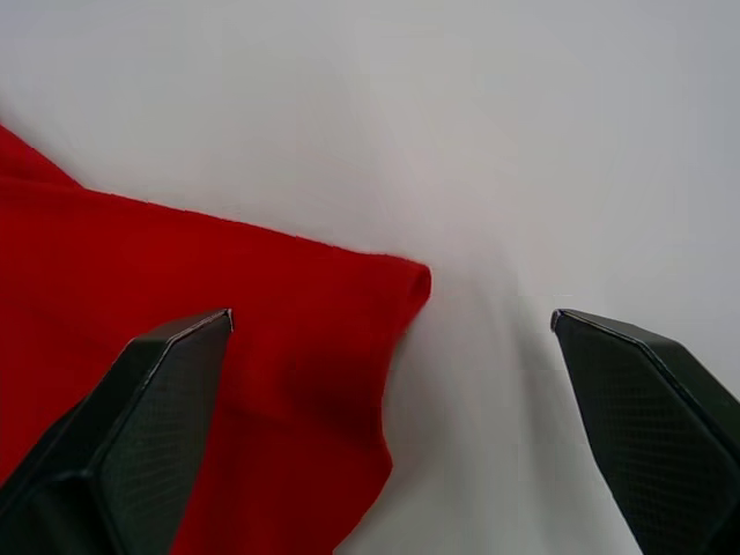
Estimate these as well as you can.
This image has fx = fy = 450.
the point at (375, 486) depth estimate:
0.11 m
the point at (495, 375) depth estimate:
0.12 m
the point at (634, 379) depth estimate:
0.07 m
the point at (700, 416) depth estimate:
0.06 m
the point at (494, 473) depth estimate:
0.11 m
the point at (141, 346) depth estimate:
0.07 m
